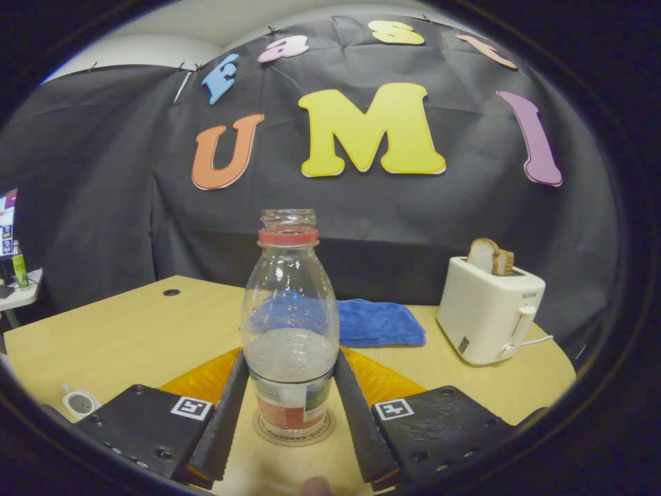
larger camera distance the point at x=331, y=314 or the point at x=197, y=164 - the point at x=197, y=164
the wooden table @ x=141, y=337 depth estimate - 29.0 cm
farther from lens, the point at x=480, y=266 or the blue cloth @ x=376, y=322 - the blue cloth @ x=376, y=322
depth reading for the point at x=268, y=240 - 10.3 cm
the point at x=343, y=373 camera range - 10.6 cm
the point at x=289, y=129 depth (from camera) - 59.8 cm
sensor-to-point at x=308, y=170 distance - 59.0 cm
